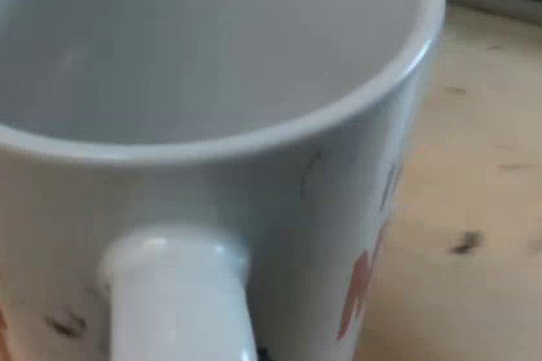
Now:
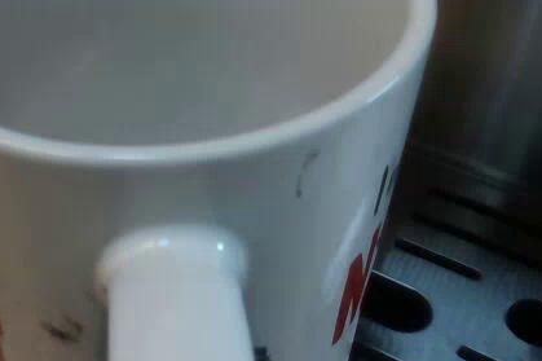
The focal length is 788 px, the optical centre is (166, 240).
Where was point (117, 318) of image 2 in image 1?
moved
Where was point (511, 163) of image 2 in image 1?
out of view
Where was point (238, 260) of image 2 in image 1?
moved
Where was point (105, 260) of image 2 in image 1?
moved
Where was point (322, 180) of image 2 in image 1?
moved
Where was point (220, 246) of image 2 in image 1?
moved
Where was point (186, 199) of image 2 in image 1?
moved
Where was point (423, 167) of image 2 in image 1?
out of view
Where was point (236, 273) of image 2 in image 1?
moved
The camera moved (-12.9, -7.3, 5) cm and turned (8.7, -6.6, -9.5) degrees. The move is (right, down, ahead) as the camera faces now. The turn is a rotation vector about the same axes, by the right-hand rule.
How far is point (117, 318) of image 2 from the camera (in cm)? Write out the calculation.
Same point in image 1: it moved, so can't triangulate
Estimated depth ≈ 9.1 cm
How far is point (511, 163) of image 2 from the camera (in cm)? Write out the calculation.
Same point in image 1: out of view, so can't triangulate
Estimated depth ≈ 28.8 cm
